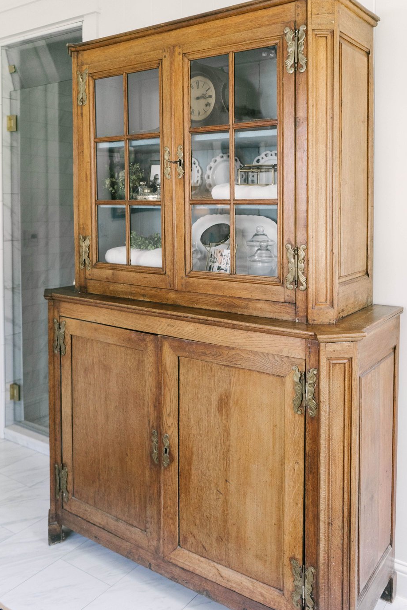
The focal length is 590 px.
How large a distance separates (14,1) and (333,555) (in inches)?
119

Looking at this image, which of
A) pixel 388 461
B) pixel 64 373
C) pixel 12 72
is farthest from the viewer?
pixel 12 72

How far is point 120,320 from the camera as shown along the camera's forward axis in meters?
2.10

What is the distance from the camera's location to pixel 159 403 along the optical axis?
2.02 metres

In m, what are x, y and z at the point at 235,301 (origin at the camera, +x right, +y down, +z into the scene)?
(0.10, -0.01, 1.88)

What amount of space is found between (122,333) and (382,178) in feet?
3.43

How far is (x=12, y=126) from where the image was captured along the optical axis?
330cm

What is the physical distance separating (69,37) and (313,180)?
1.92 meters

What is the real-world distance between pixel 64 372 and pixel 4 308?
125 centimetres

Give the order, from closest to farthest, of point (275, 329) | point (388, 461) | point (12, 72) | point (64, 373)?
point (275, 329)
point (388, 461)
point (64, 373)
point (12, 72)

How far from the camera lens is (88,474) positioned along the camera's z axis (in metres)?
2.30

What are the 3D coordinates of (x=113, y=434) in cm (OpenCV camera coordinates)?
(-33, 48, 219)

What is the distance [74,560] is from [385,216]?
176 centimetres

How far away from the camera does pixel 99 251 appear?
2288 mm

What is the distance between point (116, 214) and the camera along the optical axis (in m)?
2.21

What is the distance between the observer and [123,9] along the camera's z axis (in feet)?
8.64

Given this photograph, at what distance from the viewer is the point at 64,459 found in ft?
7.82

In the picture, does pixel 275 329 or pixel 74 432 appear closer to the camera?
pixel 275 329

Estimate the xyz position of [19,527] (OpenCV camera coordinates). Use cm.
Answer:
(-80, 97, 258)

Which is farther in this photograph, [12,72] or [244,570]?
[12,72]

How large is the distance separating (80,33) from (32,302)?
148cm

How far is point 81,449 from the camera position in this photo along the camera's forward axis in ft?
7.60

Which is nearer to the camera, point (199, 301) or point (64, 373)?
point (199, 301)
